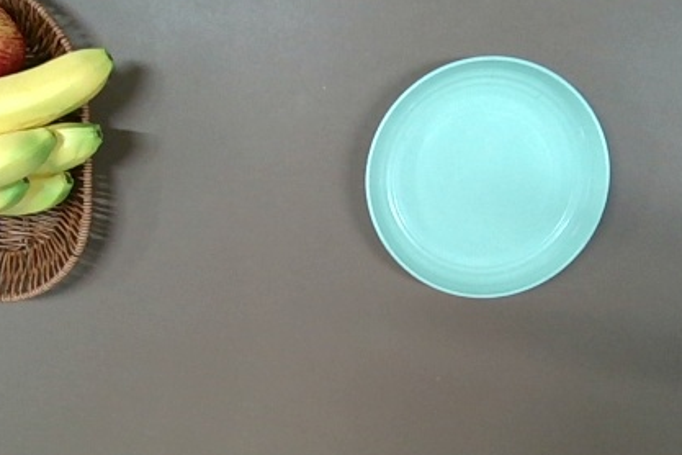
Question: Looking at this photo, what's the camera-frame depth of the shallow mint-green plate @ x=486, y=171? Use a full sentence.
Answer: Measured from the camera, the shallow mint-green plate @ x=486, y=171 is 54 centimeters away.

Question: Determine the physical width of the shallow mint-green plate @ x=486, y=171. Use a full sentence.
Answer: The shallow mint-green plate @ x=486, y=171 is roughly 20 centimeters across.

